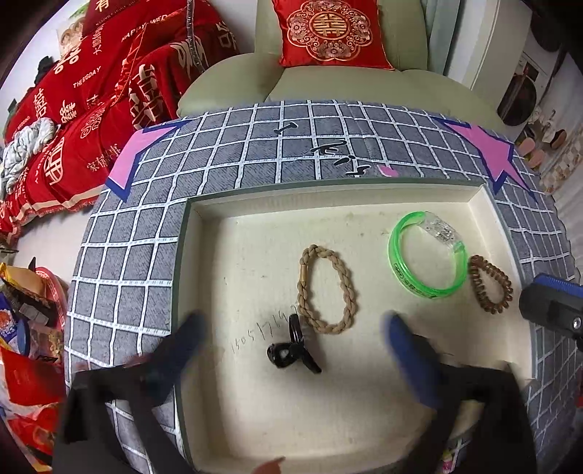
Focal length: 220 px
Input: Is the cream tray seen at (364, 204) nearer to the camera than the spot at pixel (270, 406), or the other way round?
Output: The spot at pixel (270, 406).
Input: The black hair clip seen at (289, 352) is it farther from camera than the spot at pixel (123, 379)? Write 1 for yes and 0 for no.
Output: 1
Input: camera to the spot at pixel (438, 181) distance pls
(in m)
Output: 0.170 m.
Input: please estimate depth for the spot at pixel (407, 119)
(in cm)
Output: 26.0 cm.
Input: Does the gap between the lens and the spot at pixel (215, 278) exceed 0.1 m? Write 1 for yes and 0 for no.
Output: 1
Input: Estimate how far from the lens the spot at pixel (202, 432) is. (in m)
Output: 0.108 m.
